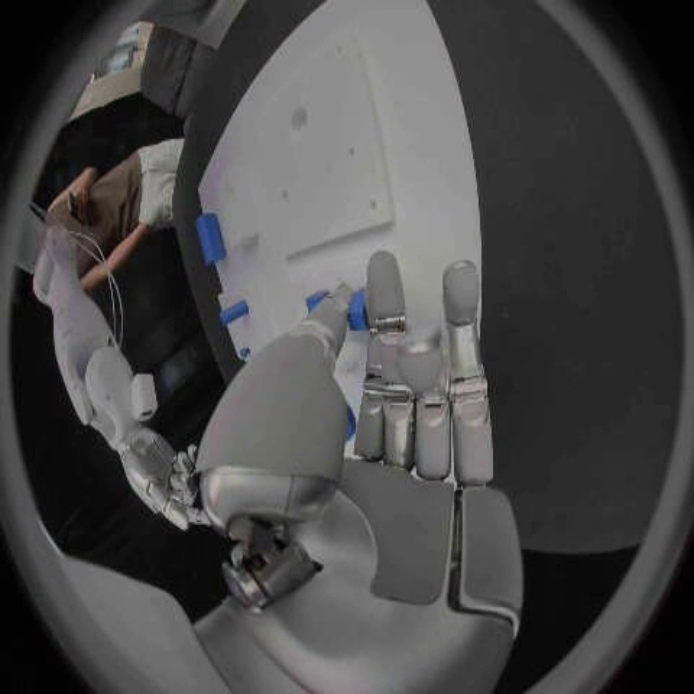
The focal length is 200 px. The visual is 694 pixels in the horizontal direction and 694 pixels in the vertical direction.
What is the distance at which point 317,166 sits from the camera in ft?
0.381

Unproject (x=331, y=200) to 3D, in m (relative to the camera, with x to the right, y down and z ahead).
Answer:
(-0.012, -0.081, 0.120)

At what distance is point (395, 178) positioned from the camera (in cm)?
10.0

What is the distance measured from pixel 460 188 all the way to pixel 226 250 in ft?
0.983

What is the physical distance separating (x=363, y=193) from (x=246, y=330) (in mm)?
232

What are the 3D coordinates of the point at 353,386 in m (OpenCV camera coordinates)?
(0.005, 0.030, 0.188)

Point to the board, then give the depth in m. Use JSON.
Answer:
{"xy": [333, 132], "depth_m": 0.100}

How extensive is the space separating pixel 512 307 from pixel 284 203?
181mm

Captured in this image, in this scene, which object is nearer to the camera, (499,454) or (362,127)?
(362,127)

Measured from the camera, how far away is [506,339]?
102 millimetres

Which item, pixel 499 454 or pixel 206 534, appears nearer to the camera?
pixel 499 454

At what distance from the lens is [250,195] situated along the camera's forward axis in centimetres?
16.9

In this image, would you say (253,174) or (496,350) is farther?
(253,174)

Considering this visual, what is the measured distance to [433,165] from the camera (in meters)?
0.086

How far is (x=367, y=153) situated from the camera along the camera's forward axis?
0.314 ft

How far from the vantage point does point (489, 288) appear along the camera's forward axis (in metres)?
0.099

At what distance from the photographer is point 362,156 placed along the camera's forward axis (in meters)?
0.098

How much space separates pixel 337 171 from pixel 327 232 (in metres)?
0.035
